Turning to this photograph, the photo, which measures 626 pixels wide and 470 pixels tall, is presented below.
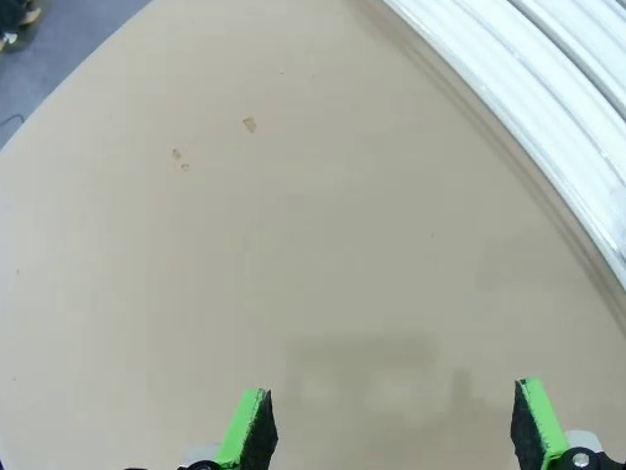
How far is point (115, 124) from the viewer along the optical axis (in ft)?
1.09

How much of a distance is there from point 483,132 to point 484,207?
47mm

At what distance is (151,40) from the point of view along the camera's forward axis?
1.121 feet

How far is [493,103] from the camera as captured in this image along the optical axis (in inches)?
9.69

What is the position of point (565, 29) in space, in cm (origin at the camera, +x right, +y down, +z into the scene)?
(16.6, -13.9, 24.3)

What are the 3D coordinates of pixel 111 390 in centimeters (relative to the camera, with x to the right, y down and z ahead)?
(-14.4, 10.8, 28.4)

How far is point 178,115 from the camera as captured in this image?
31.4 centimetres

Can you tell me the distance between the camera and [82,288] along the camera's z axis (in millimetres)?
307

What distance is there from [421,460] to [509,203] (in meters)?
0.15

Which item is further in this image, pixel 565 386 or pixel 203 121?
pixel 203 121

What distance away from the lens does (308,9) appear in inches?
11.98

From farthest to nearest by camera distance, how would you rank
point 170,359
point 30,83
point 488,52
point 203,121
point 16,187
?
point 30,83
point 16,187
point 203,121
point 170,359
point 488,52

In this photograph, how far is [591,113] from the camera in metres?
0.23

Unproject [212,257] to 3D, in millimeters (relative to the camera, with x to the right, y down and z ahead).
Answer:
(-65, 14, 283)

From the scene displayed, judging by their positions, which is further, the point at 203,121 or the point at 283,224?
the point at 203,121

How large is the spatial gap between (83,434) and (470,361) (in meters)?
0.28

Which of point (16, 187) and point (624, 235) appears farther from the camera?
point (16, 187)

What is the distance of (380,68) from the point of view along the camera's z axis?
0.915ft

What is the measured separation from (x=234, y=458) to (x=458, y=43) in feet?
0.86

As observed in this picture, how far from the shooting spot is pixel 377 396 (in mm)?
239

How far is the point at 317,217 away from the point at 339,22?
0.469 feet

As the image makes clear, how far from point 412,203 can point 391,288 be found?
51 mm

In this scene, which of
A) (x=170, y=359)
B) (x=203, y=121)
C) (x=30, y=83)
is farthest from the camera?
(x=30, y=83)
